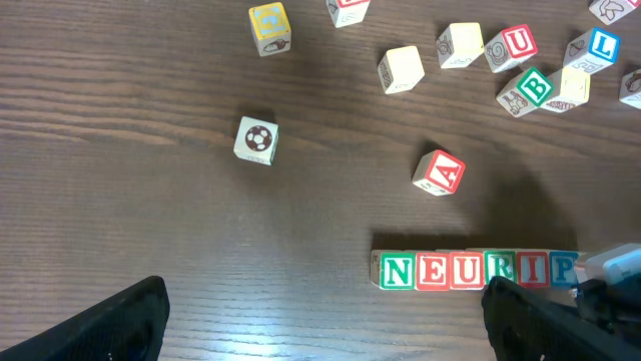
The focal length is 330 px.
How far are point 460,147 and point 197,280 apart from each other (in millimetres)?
269

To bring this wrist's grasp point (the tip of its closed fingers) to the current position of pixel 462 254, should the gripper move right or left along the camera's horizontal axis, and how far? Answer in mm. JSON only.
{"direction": "right", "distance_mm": 117}

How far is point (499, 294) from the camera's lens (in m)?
0.085

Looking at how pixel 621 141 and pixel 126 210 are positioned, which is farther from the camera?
pixel 621 141

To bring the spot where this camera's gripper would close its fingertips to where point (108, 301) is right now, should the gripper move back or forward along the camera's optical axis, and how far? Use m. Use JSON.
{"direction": "back", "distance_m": 0.017}

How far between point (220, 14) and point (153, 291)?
291mm

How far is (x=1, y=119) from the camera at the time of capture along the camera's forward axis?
0.890 ft

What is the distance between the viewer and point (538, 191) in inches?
12.61

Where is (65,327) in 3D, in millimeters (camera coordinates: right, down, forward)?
(-54, 30, 67)

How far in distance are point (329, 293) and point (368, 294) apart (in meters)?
0.035

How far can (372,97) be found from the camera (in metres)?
0.313

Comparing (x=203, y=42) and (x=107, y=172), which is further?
(x=203, y=42)

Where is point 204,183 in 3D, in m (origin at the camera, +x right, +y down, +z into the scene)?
(-0.103, 0.002, 0.284)

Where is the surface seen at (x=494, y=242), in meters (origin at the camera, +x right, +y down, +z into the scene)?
(0.163, 0.058, 0.308)

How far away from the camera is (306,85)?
0.307 metres

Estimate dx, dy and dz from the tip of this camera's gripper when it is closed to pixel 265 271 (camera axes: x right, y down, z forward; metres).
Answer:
(-0.048, 0.044, 0.185)

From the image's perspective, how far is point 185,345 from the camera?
0.265 meters

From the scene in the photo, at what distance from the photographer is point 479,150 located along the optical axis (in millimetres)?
319

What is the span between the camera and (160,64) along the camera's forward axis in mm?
293

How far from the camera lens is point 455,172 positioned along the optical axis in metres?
0.279

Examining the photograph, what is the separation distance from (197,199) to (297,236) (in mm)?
93

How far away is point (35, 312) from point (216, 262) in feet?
0.470

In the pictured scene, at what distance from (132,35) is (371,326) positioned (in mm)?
338

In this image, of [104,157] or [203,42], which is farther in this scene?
[203,42]

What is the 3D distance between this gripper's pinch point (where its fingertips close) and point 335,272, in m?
0.198
